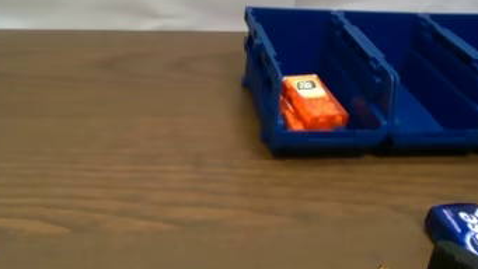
the blue three-compartment tray seen at 454,81 distance from viewpoint - 44cm
the orange candy seen at 317,109 len - 6cm
